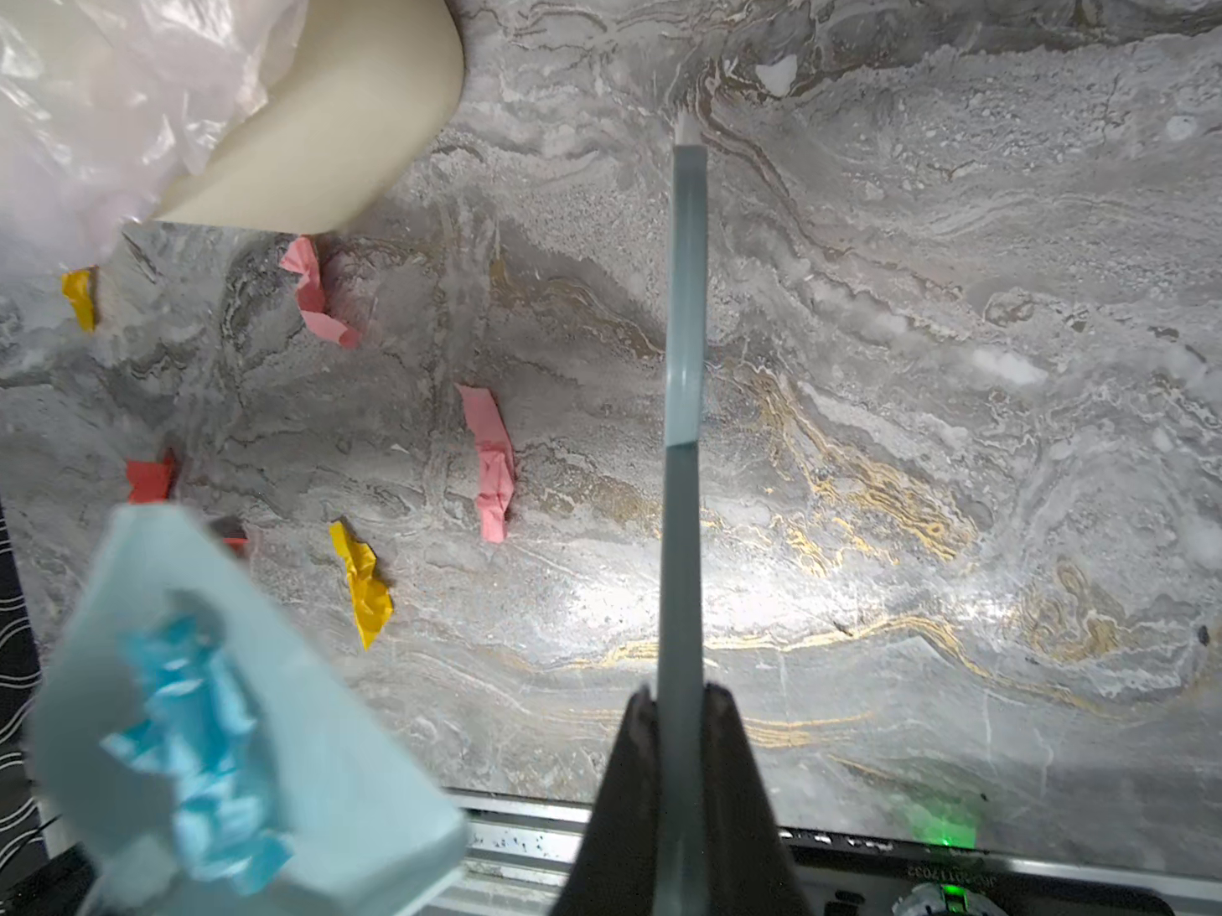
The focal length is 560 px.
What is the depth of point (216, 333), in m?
0.444
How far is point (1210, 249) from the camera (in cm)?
24.4
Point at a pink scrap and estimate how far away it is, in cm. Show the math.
Position in the image: (300, 261)
Edges: (290, 245), (339, 344)
Apparent size = sqrt((339 - 290)**2 + (344 - 245)**2) = 110 px
True size ~ 7.0 cm
Distance = focal length * true size / apparent size = 560 * 7.0 / 110 = 35.6 cm
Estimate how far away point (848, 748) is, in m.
0.321
